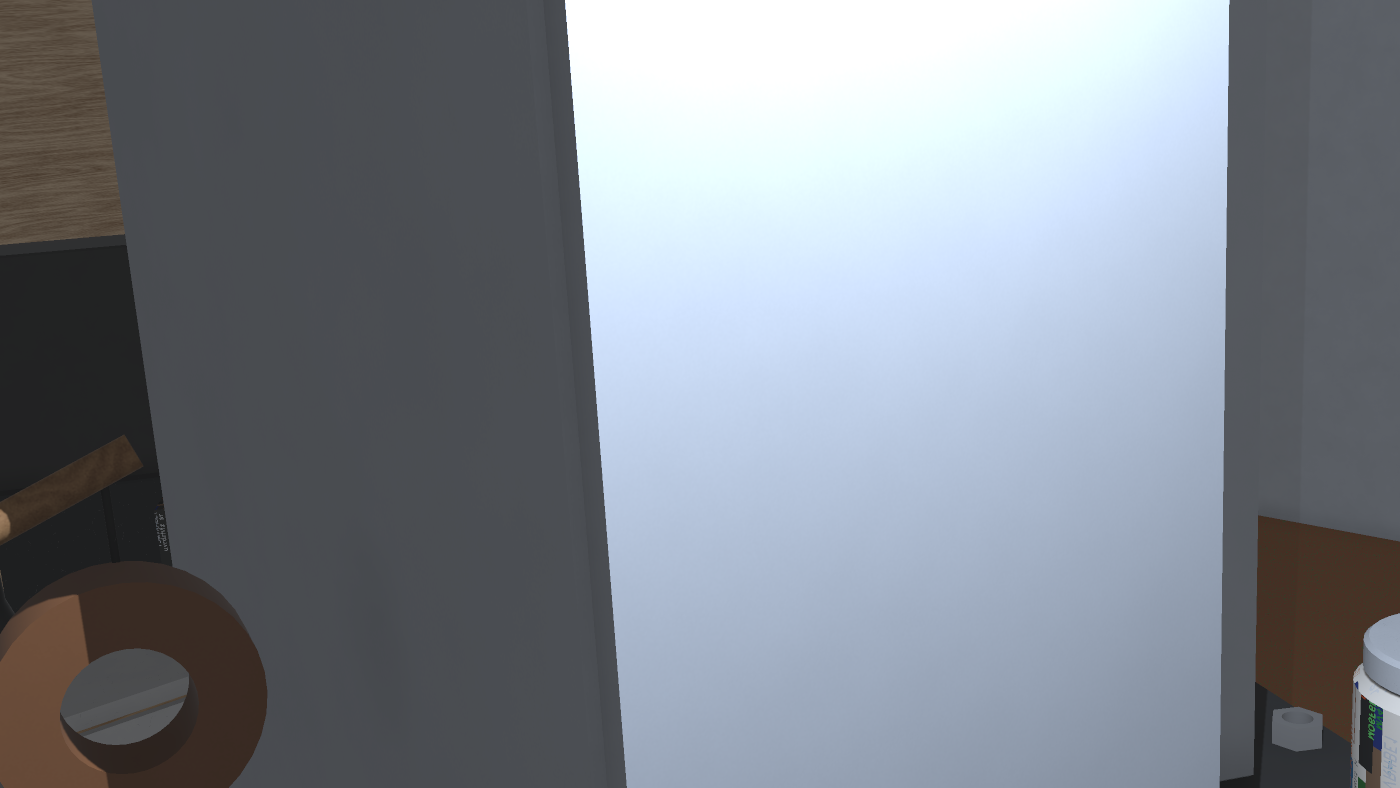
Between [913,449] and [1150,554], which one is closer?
[913,449]

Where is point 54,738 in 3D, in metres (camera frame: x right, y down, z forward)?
(-0.154, 0.082, 0.376)

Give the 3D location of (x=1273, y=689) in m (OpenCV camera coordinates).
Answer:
(0.987, 0.509, 2.709)

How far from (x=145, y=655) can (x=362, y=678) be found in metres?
1.338

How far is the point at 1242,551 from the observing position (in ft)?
2.623

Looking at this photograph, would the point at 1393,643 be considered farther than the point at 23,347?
No

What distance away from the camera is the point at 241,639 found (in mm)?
391

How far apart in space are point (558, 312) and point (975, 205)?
10.1cm

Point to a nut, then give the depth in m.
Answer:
[1297, 729], 0.854 m

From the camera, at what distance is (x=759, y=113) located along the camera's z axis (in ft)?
1.019

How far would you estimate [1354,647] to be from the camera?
2.862 metres

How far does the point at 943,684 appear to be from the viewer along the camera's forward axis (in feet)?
1.190

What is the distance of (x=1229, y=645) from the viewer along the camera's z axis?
809 mm

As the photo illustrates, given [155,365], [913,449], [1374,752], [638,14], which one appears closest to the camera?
[638,14]

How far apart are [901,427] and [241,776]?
0.343 meters

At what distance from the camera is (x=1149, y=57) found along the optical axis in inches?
14.49

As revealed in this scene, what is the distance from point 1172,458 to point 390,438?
0.639ft

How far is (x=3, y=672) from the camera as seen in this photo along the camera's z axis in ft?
1.210
